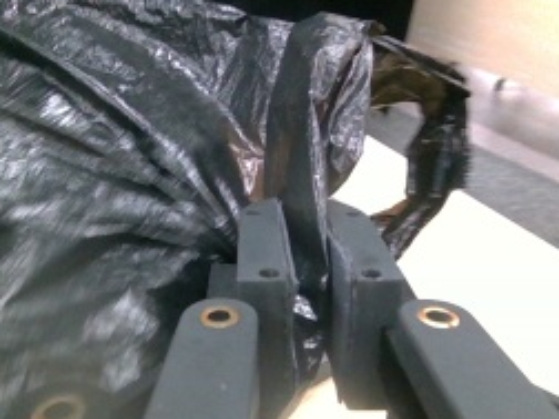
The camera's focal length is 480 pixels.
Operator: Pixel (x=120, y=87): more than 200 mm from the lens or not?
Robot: No
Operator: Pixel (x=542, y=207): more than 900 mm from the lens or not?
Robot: Yes
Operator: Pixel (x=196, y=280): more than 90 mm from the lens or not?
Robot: Yes
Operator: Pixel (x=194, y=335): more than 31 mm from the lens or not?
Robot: Yes
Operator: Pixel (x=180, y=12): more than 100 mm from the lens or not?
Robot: Yes
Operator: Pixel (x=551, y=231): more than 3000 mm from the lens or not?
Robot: No
